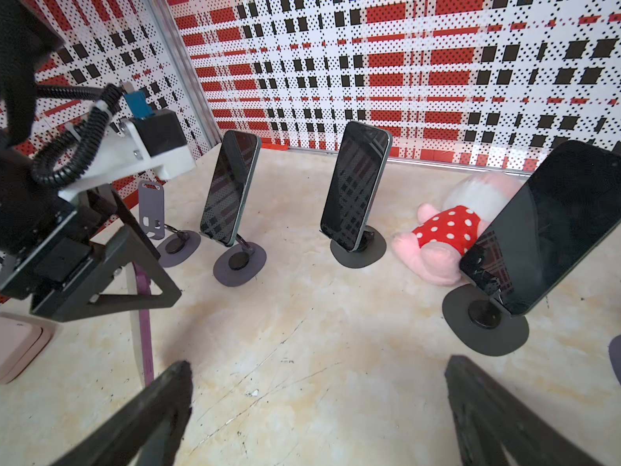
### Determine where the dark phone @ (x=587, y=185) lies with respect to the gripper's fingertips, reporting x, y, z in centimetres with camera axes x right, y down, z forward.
22.3, -8.5, 12.3

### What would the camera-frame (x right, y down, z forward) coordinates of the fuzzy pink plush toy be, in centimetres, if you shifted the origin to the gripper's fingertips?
12.4, -3.0, 19.4

